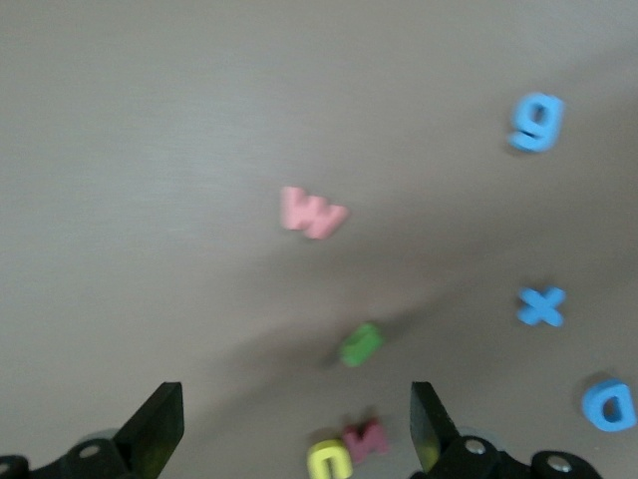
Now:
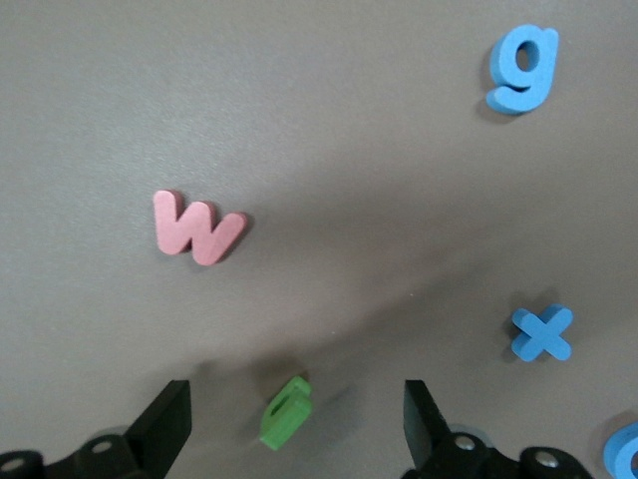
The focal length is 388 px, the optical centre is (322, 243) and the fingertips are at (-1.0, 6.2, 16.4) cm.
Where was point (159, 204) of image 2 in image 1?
[286, 195]
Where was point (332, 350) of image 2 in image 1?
[394, 306]
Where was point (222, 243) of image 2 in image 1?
[330, 225]
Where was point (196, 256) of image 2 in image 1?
[311, 232]
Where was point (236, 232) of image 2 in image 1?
[340, 218]
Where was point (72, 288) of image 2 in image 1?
[218, 247]
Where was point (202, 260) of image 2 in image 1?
[315, 235]
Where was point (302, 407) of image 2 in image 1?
[374, 340]
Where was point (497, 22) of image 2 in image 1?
[519, 88]
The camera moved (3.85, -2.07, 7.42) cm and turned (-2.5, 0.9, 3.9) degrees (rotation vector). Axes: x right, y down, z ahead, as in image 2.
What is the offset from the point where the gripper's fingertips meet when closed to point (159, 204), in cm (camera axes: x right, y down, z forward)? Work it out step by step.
In image 1: (286, 195)
Lens distortion: small
Corrected for the turn = (286, 195) rotated by (2.5, -0.9, -3.9) degrees = (276, 180)
Parallax in x = 276 - 159 = 117 px
Pixels from centre = 276 - 322 = -46 px
Depth = (focal length * move right - pixels from centre * move ahead) / parallax = (388 * 3.85 - (-46) * 7.42) / 117 = (1493.8 - (-341.32)) / 117 = 1835.12 / 117 = 15.7 cm
Right of the camera = (x - centre x) * depth / focal length = (159 - 322) * 15.7 / 388 = -6.6 cm
Down from the camera = (y - centre y) * depth / focal length = (204 - 243) * 15.7 / 388 = -1.6 cm
From the fingertips = (right, down, depth) - fingertips = (-6.6, -1.6, 15.7) - (-1.0, 6.2, 16.4) = (-5.6, -7.8, -0.7) cm
Between the fingers? no
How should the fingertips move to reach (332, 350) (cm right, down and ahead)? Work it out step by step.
In image 1: (394, 306)
Lens distortion: small
Corrected for the turn = (394, 306) rotated by (2.5, -0.9, -3.9) degrees = (391, 284)
Parallax in y = 284 - 350 = -66 px
Pixels from centre = 284 - 243 = 41 px
Depth = (focal length * move down - pixels from centre * move ahead) / parallax = (388 * (-2.07) - 41 * 7.42) / (-66) = (-803.16 - 304.22) / (-66) = -1107.38 / (-66) = 16.8 cm
Right of the camera = (x - centre x) * depth / focal length = (332 - 322) * 16.8 / 388 = 0.4 cm
Down from the camera = (y - centre y) * depth / focal length = (350 - 243) * 16.8 / 388 = 4.6 cm
From the fingertips = (right, down, depth) - fingertips = (0.4, 4.6, 16.8) - (-1.0, 6.2, 16.4) = (1.4, -1.6, 0.4) cm
Between the fingers? maybe
